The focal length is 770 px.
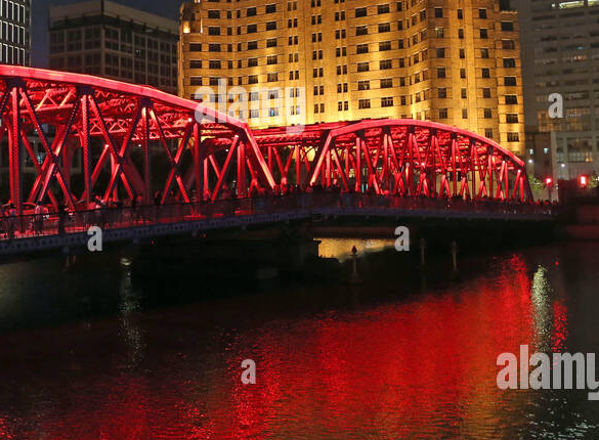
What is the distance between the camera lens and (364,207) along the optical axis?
4901 cm

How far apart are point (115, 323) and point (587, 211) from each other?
56397mm

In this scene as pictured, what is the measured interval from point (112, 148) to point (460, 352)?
1885cm

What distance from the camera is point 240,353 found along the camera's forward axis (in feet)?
94.4

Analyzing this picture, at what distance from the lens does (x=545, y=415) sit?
20698 mm

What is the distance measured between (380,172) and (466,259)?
10571 millimetres

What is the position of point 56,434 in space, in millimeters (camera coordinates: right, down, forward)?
(-6010, 5262, 19077)

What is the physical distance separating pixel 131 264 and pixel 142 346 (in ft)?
85.0

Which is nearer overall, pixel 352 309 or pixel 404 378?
pixel 404 378

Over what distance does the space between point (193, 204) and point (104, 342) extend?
31.4 ft

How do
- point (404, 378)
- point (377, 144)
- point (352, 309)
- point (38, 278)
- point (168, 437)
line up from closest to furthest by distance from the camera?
1. point (168, 437)
2. point (404, 378)
3. point (352, 309)
4. point (38, 278)
5. point (377, 144)

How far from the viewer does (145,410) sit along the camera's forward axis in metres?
21.3

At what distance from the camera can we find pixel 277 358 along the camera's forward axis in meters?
27.9

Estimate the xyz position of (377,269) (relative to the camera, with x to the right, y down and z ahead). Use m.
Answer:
(5.55, 3.50, 56.63)

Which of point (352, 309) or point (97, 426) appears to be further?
point (352, 309)

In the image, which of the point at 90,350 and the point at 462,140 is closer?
the point at 90,350

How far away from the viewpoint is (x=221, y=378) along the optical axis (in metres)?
25.1

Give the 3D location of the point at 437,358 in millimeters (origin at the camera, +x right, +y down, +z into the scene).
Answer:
(4772, 4786, 27702)

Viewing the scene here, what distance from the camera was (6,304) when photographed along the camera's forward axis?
41.0 metres

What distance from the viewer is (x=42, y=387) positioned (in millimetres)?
23747

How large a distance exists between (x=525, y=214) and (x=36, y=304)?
46.5 meters

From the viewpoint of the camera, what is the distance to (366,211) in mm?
48723

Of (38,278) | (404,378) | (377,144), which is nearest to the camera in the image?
(404,378)
